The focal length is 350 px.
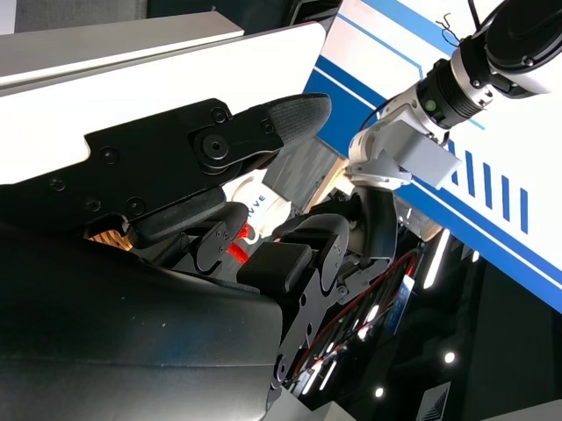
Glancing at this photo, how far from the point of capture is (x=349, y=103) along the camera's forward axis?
128.9 centimetres

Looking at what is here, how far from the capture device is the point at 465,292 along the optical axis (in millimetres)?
3502

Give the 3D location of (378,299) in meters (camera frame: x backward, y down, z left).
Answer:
(-4.549, 1.142, -1.259)

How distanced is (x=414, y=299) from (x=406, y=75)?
3.416 meters

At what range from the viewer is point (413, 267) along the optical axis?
4.485m

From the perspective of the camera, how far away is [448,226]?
128.8 centimetres

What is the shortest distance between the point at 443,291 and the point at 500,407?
150.1cm

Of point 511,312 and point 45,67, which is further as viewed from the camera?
point 511,312

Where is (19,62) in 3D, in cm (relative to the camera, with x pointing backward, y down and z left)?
(-24.1, -10.6, 18.5)

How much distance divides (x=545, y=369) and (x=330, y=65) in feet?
8.295

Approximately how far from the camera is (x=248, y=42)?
1.432ft

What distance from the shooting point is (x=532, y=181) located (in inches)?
42.22

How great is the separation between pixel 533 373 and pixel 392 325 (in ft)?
5.354

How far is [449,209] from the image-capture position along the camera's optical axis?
4.134 ft

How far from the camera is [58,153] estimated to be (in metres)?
0.291

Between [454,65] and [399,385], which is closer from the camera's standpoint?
[454,65]

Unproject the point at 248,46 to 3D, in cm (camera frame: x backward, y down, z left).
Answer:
(-44.1, -21.4, 4.4)

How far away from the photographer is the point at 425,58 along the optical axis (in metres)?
1.102

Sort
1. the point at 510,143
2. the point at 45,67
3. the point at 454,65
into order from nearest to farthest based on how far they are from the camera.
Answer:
the point at 45,67
the point at 454,65
the point at 510,143

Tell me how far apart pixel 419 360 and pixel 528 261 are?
8.074 feet

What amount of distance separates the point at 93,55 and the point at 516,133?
114.8 cm

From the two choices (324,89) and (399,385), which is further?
(399,385)

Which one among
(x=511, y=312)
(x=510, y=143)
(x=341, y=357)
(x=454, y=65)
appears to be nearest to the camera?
(x=454, y=65)
